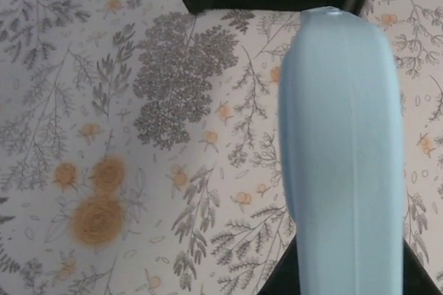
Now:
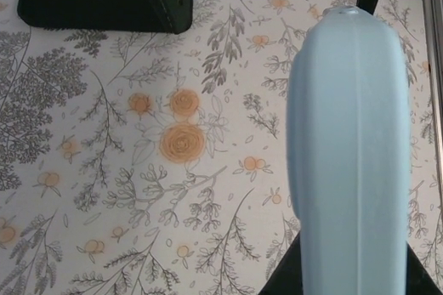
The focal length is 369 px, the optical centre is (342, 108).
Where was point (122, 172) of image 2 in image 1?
[266, 136]
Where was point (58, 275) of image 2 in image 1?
[216, 217]
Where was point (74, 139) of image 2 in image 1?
[228, 105]
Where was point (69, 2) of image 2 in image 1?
out of view
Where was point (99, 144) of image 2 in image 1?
[247, 110]
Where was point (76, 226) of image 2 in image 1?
[230, 179]
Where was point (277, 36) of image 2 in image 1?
[405, 15]
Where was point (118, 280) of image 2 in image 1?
[262, 229]
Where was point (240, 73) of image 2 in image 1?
hidden
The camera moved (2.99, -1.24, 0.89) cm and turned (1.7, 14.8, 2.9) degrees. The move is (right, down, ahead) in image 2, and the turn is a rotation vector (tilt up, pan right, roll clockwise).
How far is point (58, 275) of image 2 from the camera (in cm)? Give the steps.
Same point in image 1: (216, 217)
Lens distortion: too large to triangulate
Depth by eye ≈ 28.2 cm
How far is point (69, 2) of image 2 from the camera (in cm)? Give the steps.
Same point in image 1: out of view, so can't triangulate
Depth by eye ≈ 36.0 cm
